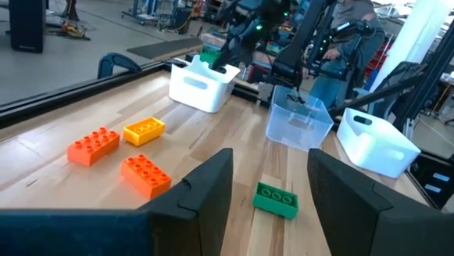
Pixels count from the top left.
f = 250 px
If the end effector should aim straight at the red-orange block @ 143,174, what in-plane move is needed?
left by 147 millimetres and down by 120 millimetres

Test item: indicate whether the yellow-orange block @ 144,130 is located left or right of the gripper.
left

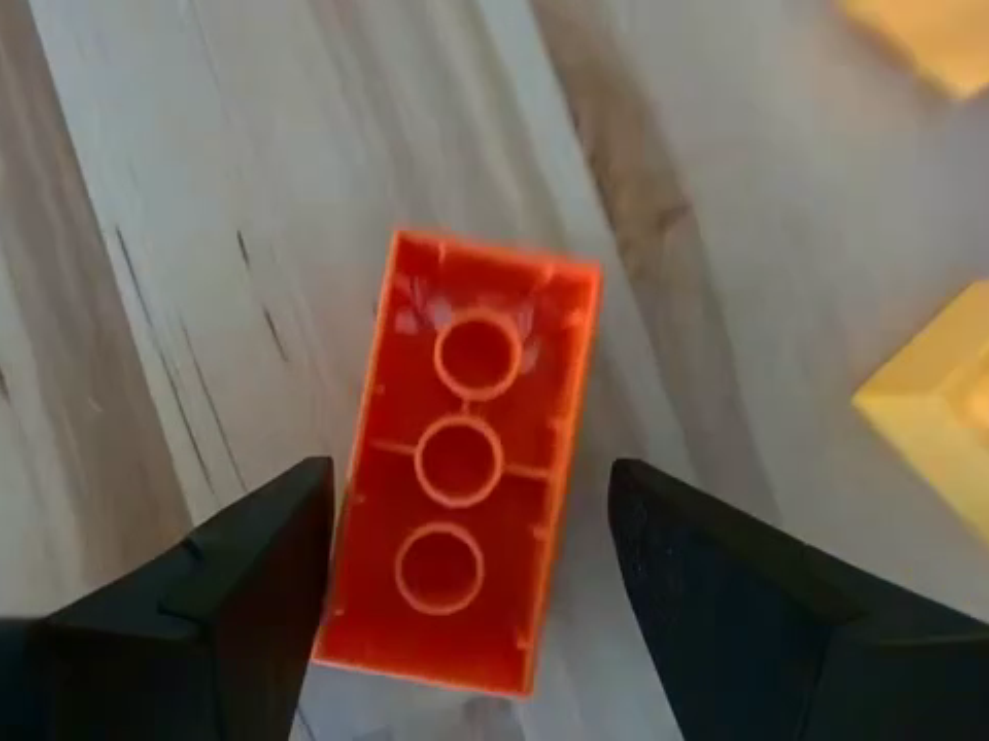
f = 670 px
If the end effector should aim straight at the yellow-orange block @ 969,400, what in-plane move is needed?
right by 74 millimetres and up by 17 millimetres

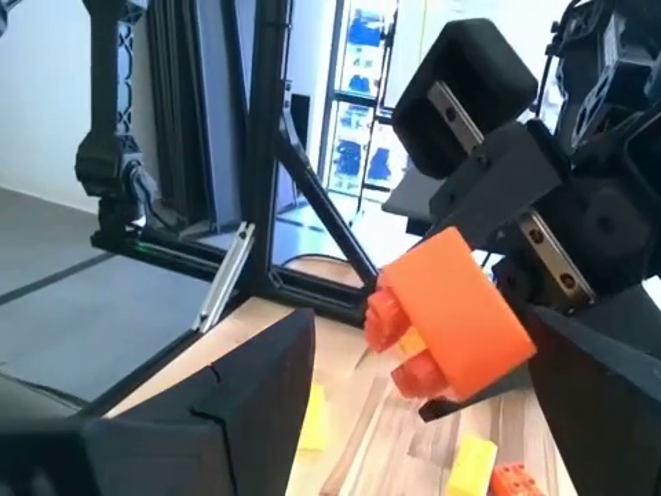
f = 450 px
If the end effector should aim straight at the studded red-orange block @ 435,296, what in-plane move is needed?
right by 1 millimetre and up by 11 millimetres

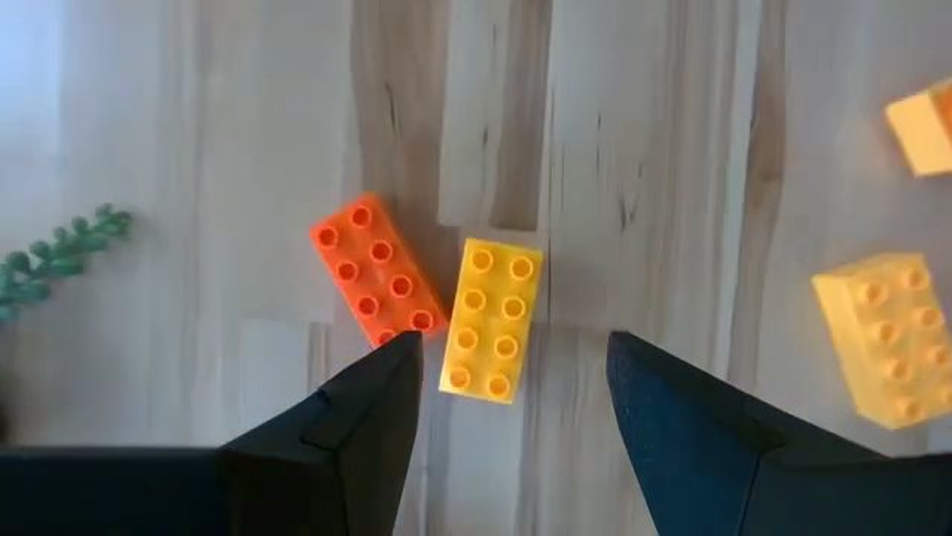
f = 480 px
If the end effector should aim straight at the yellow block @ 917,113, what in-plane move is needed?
right by 162 millimetres and up by 50 millimetres

